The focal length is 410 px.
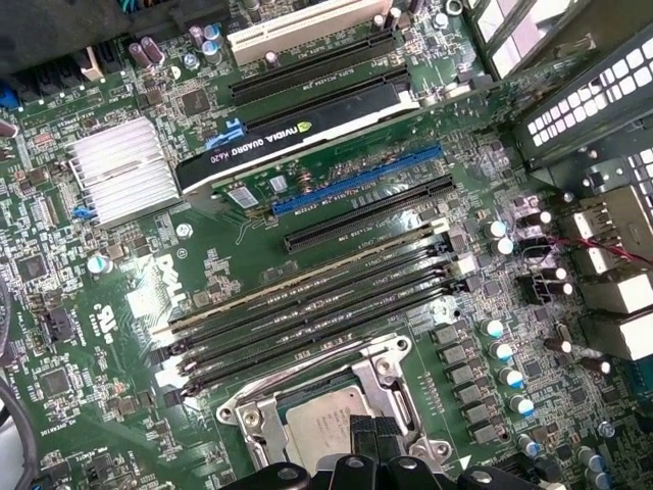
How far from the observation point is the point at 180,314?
0.201 meters

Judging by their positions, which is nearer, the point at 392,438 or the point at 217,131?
the point at 392,438

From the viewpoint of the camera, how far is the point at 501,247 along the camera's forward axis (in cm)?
20.0

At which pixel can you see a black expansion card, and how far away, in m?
(307, 127), 0.139 m

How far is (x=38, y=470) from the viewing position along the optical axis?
0.641ft

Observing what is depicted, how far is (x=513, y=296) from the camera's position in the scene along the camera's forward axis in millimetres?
207

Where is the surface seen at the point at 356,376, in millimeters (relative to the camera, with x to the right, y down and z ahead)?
(15, 61, 197)

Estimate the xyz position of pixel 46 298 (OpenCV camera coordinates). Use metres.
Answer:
(-0.139, 0.024, 0.199)

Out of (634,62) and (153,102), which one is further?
(153,102)

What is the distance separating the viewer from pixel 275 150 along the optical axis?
0.452 feet

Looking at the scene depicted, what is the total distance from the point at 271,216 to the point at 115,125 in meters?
0.093

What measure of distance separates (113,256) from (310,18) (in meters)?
0.153

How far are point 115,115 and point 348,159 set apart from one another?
129mm

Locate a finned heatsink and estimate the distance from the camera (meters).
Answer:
(117,168), 0.194 meters

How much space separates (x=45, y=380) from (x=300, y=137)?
17.6 centimetres

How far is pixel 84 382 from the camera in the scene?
198 millimetres

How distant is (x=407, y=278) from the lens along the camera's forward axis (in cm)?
20.3

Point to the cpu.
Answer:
(318, 430)

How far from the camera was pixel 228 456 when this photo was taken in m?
0.198
